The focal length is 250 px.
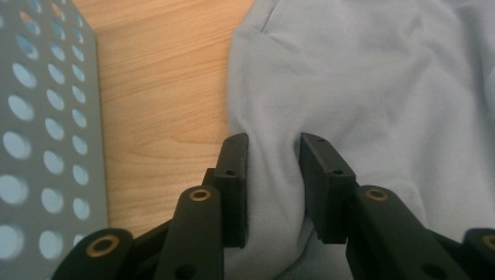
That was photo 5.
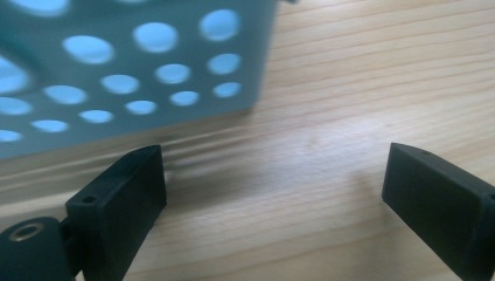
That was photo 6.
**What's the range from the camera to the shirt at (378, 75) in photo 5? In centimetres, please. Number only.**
13.8

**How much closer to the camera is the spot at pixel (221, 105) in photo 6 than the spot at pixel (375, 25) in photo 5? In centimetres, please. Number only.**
5.3

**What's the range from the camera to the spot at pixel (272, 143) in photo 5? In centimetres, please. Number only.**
11.8

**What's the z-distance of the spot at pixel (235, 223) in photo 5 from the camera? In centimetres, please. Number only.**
7.8

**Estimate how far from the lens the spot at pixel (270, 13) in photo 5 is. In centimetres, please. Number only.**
17.4

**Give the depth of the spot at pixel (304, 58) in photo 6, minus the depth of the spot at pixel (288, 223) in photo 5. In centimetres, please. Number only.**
3.2

